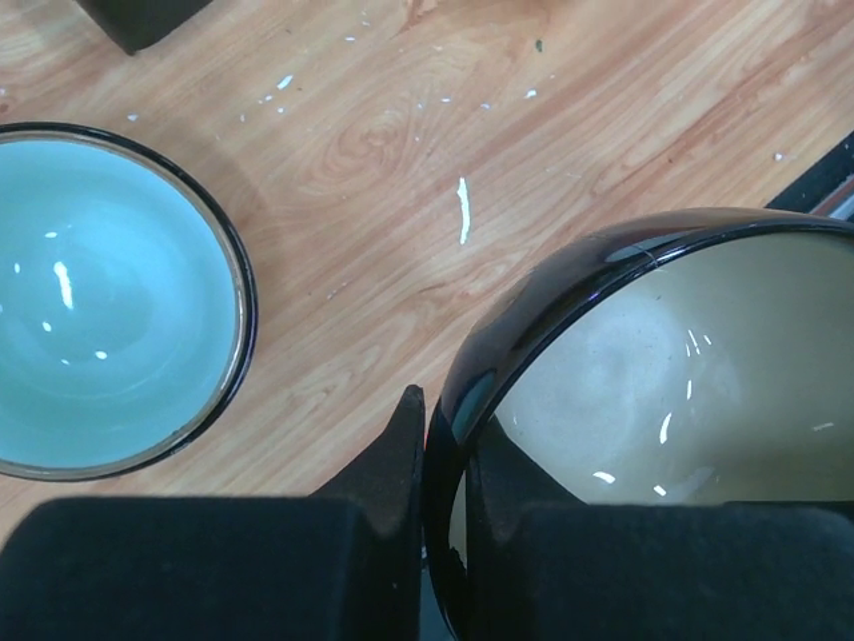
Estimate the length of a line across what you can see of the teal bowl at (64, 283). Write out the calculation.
Physical size ~ 12.5 cm
Edge pixels: (66, 124), (66, 480)
Size in the image = 480 - 124 = 356 px
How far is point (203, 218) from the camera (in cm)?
20.5
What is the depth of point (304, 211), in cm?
28.3
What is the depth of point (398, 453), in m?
0.099
